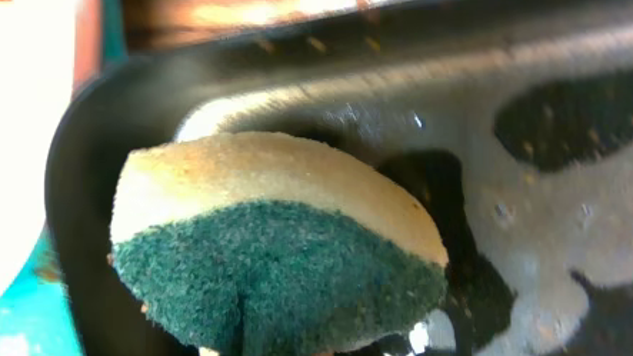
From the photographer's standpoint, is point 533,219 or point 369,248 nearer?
point 369,248

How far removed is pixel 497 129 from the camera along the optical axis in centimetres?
10.1

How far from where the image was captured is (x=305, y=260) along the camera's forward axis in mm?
78

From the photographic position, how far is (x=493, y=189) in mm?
104

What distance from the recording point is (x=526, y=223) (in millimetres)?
105

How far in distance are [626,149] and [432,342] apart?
58mm

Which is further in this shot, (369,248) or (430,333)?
(430,333)

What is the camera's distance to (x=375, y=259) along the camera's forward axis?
8.1 centimetres

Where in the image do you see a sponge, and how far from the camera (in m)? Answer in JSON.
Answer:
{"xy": [273, 250], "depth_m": 0.077}

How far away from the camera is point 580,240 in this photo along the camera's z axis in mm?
103

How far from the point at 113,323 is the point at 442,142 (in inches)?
3.12

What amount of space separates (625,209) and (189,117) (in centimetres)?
9.6

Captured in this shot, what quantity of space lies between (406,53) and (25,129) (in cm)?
9.4

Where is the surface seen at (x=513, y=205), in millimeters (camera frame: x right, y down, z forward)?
(42, 6, 104)

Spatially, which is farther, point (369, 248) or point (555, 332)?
point (555, 332)

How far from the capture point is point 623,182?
10.0 centimetres

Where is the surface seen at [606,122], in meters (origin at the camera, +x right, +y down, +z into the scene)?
(0.056, -0.011, 0.098)

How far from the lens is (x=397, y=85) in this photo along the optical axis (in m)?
0.10
